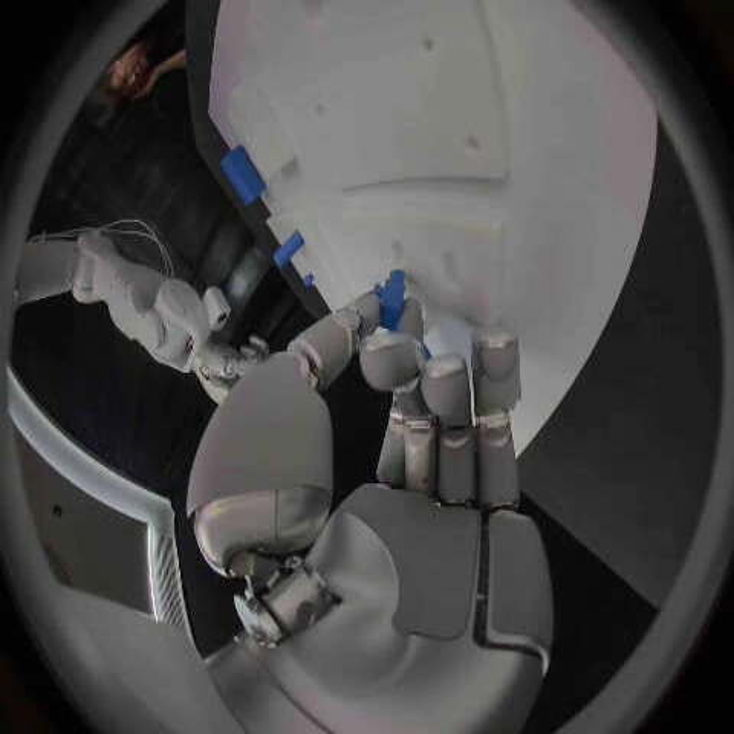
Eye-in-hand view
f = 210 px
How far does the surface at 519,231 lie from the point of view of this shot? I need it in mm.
Around 62 mm.
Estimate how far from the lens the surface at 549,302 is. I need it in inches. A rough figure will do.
Around 3 in.
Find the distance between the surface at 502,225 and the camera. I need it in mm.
Around 66 mm.
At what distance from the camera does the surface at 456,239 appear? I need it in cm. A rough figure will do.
Around 9 cm.
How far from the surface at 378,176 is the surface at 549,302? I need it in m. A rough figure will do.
Around 0.10 m.
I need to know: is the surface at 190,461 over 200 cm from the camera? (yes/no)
No.
